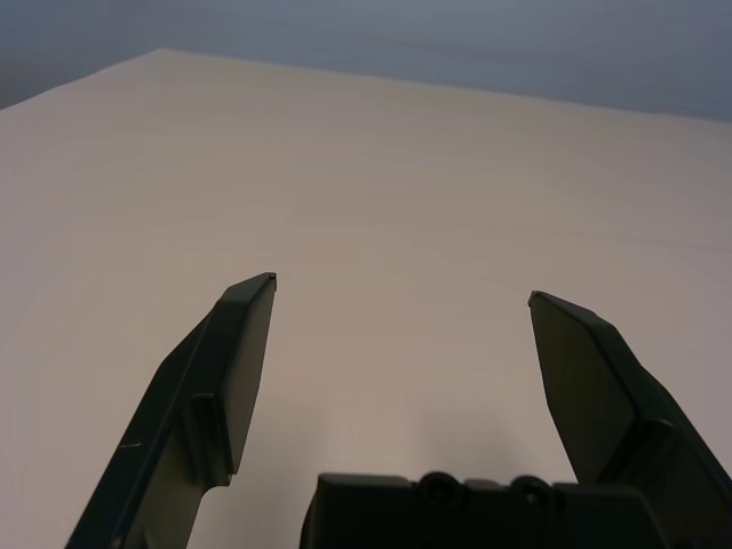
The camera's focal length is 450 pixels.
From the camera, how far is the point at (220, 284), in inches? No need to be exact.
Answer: 10
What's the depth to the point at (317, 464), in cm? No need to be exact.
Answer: 18
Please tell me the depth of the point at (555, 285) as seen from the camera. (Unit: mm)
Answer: 288
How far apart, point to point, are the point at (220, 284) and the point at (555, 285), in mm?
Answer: 206
